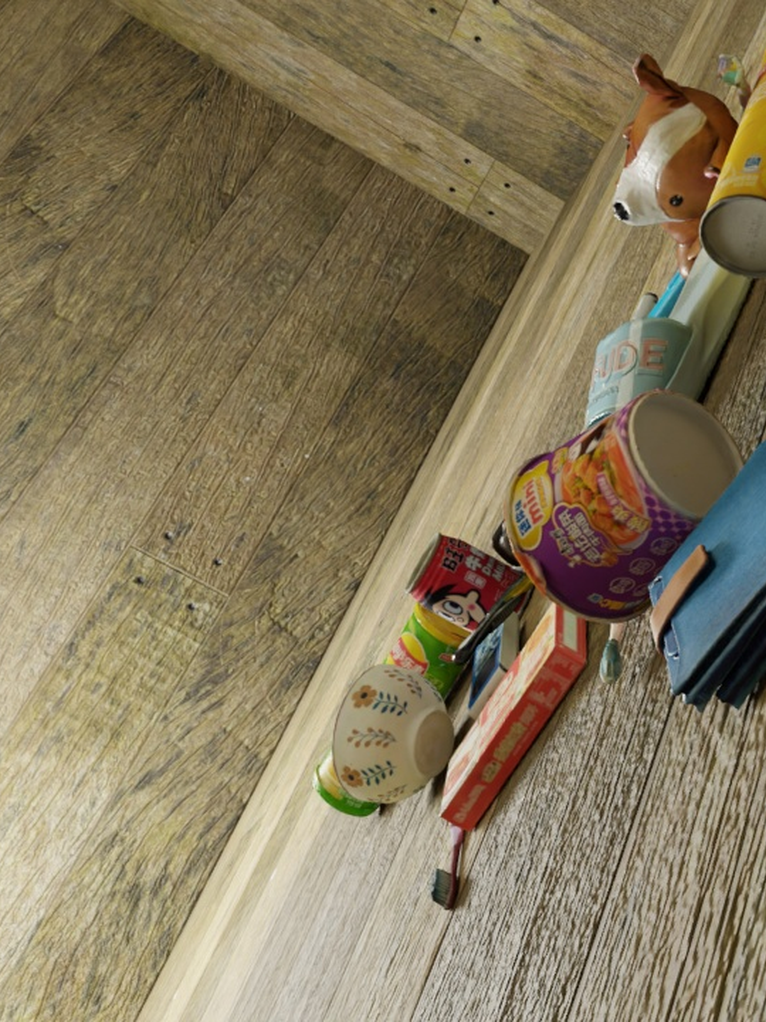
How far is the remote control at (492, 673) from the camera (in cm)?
102.6
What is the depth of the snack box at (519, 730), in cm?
87.6
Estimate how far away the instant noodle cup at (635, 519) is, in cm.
71.1
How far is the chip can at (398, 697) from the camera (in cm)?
122.3
